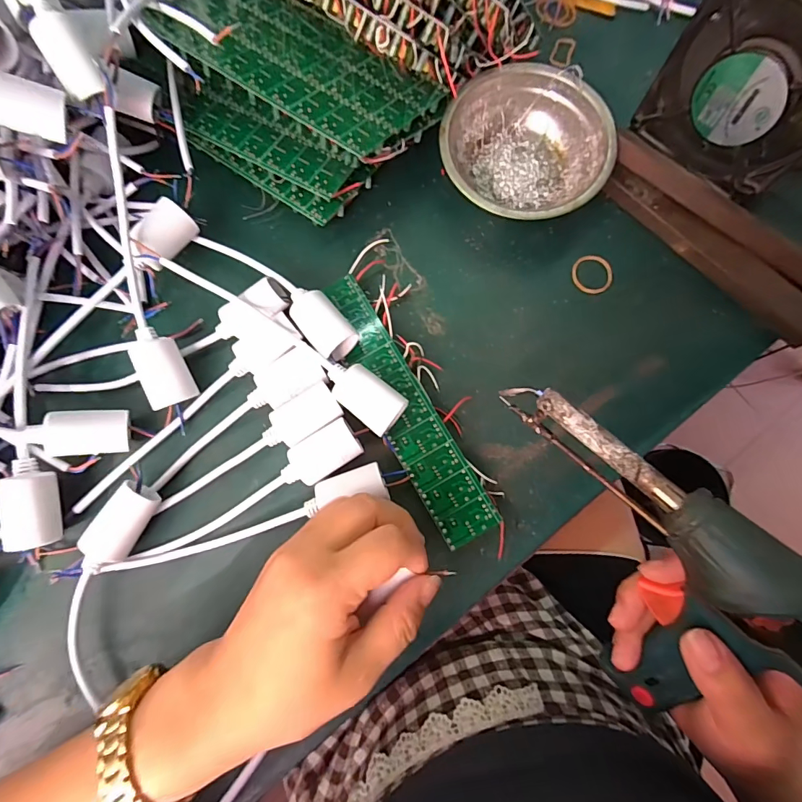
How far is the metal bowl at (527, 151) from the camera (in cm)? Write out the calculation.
Edge pixels: (438, 141), (617, 141)
True size ~ 14.1 cm
Size in pixels = 617 - 438 = 179 px
Focal length ~ 420 px
Distance from the camera = focal length * true size / size in pixels = 420 * 14.1 / 179 = 33.1 cm
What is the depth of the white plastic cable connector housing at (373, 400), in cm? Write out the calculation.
Edge pixels: (333, 367), (396, 421)
True size ~ 5.6 cm
Size in pixels = sqrt((396 - 333)**2 + (421 - 367)**2) = 83 px
Distance from the camera = focal length * true size / size in pixels = 420 * 5.6 / 83 = 28.3 cm
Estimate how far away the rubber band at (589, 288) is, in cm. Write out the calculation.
Edge pixels: (570, 275), (613, 275)
True size ~ 3.4 cm
Size in pixels = 613 - 570 = 43 px
Distance from the camera = focal length * true size / size in pixels = 420 * 3.4 / 43 = 33.2 cm
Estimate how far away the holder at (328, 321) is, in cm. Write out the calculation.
Edge pixels: (294, 294), (347, 354)
True size ~ 5.6 cm
Size in pixels = sqrt((347 - 294)**2 + (354 - 294)**2) = 80 px
Distance from the camera = focal length * true size / size in pixels = 420 * 5.6 / 80 = 29.4 cm
